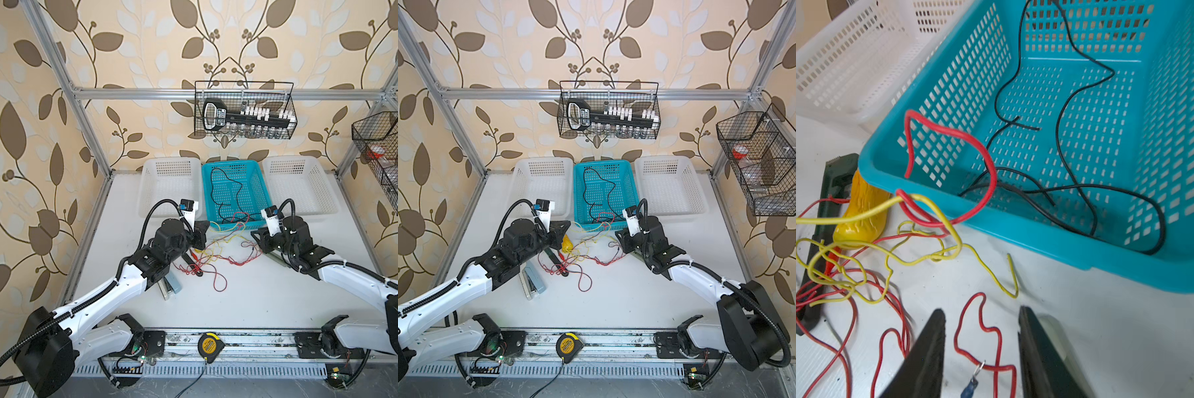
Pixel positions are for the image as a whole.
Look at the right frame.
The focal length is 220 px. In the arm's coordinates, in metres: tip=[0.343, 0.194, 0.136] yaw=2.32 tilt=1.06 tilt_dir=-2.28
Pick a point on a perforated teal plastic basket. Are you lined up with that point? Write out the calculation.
Perforated teal plastic basket: pixel (1068, 255)
Going straight down, the gripper lands at: (1008, 335)
Offset right in the picture ≈ 0.045 m
Offset up in the picture ≈ 0.029 m
Picture right, in the arm's axes = (cos(yaw), sin(yaw)) = (cos(2.32), sin(2.32)) = (-0.681, 0.732)
Picture up, in the arm's axes = (-sin(yaw), cos(yaw)) = (-0.732, -0.681)
Move = offset right × picture right + offset up × picture up = 0.045 × (-0.681, 0.732) + 0.029 × (-0.732, -0.681) = (-0.052, 0.013) m
Target = tip + move = (0.343, 0.194) + (-0.052, 0.013) = (0.291, 0.207) m
Length of the move = √((-0.052)² + 0.013²) = 0.054 m
Lined up (within 0.02 m)? 0.054 ≥ 0.02, so no
